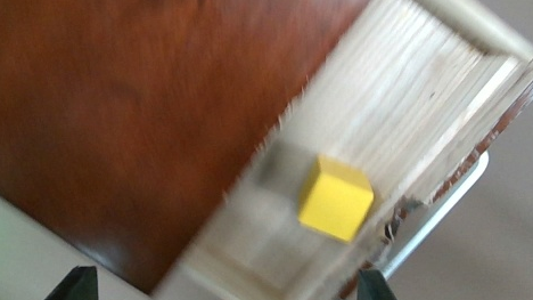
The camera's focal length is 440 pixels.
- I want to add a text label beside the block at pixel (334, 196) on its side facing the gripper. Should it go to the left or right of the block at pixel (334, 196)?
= left
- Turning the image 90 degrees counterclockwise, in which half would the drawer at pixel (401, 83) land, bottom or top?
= top
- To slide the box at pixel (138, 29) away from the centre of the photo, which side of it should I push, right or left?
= right
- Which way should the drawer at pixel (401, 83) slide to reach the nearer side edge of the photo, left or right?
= right
